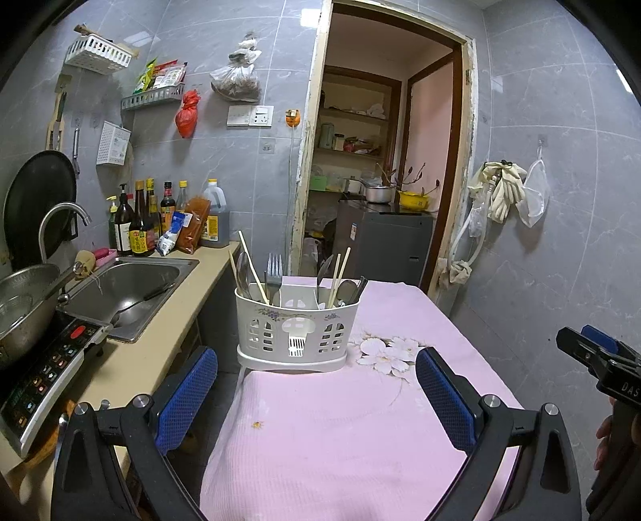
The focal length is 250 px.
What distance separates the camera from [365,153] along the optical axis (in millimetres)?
2023

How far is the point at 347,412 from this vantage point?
31.8cm

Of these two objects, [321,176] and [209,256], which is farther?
[321,176]

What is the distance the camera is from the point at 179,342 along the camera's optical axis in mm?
403

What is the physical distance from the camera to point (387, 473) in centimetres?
22.3

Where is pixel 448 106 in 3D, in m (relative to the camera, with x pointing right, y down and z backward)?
(0.844, -1.103, -1.118)

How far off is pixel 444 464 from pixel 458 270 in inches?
35.50

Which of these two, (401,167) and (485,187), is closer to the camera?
(485,187)

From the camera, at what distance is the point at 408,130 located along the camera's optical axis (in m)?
1.72

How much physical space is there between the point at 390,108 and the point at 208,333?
227.2 centimetres

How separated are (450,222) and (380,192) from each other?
0.68 m

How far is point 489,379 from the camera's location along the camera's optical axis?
0.38 m

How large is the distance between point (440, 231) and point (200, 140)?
1.15 meters

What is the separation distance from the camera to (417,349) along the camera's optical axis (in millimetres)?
471

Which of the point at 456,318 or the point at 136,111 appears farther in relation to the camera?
the point at 456,318

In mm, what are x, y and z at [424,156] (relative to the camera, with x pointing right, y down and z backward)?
(786, -895, -1520)

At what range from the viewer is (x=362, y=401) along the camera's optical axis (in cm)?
33.9

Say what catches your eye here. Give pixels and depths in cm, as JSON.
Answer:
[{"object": "desk", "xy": [341, 421], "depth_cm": 30.2}, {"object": "steel sink", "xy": [124, 287], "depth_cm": 66.0}, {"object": "white perforated plastic utensil caddy", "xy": [295, 326], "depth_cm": 34.3}, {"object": "metal fork", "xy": [275, 269], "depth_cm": 39.5}, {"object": "spoon", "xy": [243, 273], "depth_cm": 34.8}]
